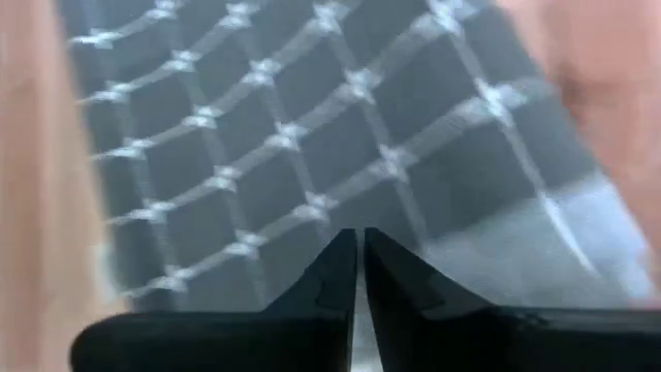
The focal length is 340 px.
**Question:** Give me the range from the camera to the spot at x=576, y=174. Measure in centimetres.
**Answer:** 10.4

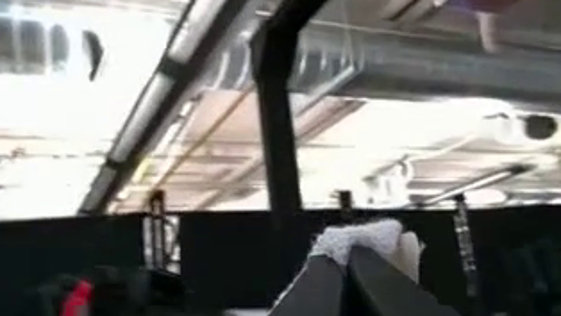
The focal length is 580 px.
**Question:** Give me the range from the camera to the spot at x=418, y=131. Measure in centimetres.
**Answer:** 369.4

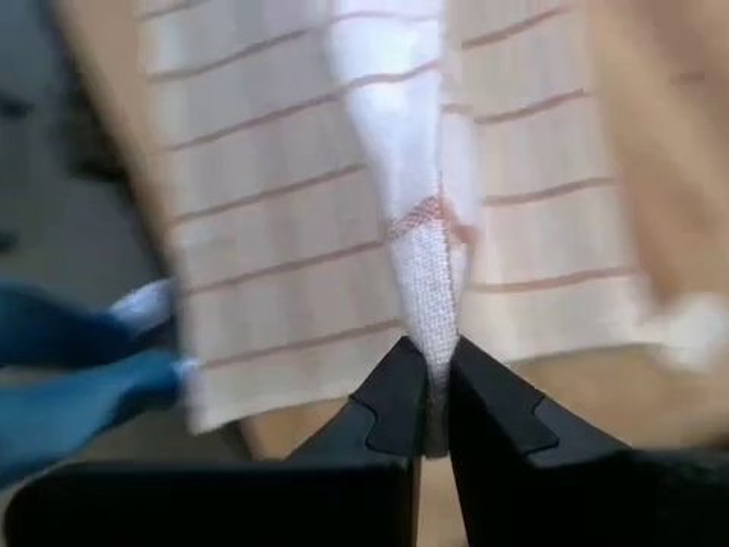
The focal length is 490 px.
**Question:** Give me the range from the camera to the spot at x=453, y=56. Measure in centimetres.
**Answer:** 37.5

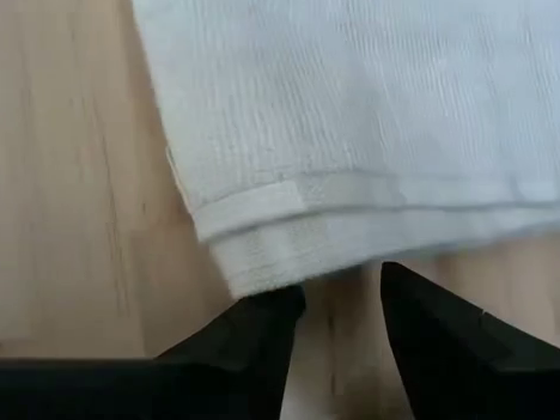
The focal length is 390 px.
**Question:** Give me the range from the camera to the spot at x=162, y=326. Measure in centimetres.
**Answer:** 10.1

